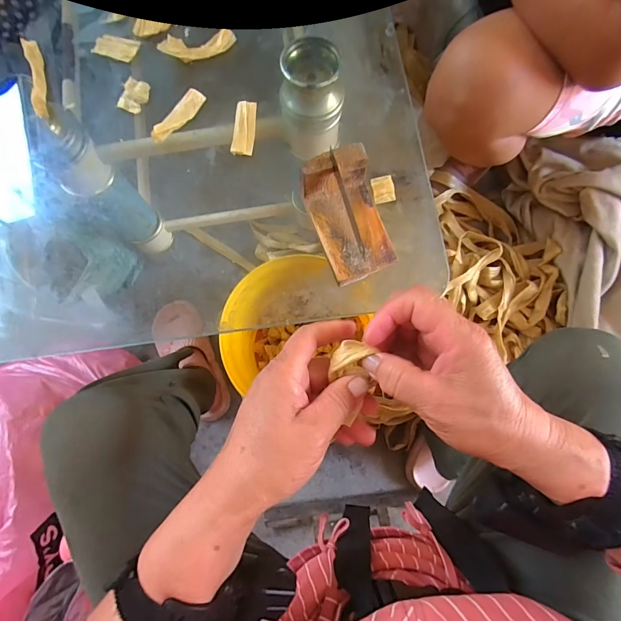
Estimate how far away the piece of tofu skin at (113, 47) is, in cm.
42.3
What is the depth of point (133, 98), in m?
0.41
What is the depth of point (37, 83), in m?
0.40
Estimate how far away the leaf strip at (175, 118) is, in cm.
39.7
